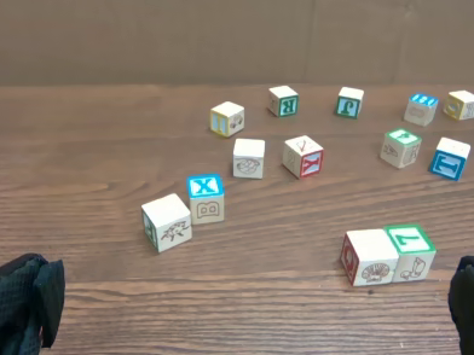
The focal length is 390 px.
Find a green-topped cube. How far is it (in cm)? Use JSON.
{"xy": [411, 249], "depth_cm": 28.8}
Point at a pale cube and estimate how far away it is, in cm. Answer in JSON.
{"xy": [369, 256], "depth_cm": 28.1}
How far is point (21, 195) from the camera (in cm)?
37.4
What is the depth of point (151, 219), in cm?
30.6
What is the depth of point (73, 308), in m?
0.271
